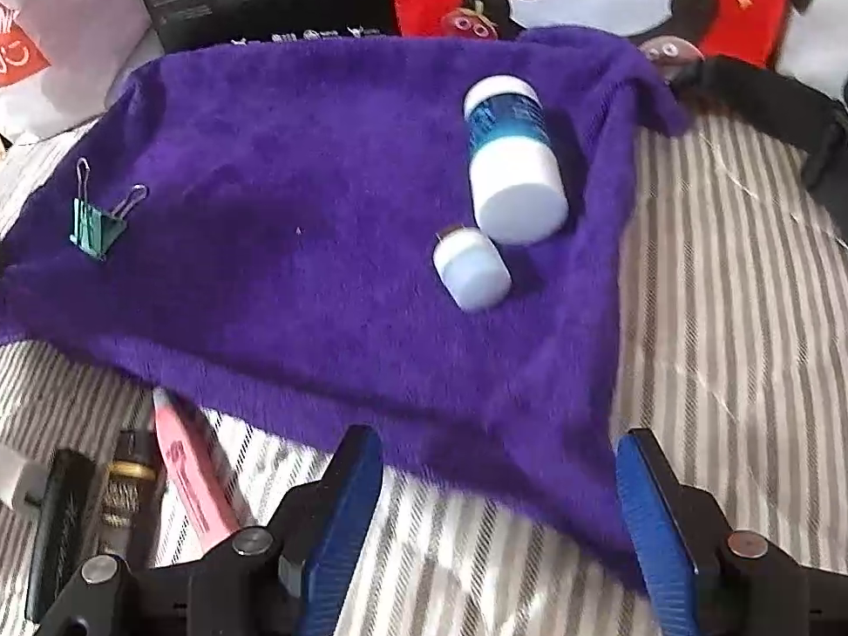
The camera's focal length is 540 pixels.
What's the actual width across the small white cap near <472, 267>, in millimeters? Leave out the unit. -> 24
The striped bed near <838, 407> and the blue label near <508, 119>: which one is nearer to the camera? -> striped bed
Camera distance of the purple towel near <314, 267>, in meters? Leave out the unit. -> 0.222
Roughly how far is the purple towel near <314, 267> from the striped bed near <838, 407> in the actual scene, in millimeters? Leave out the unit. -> 222
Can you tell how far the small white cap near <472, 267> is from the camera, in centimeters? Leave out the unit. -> 19.0
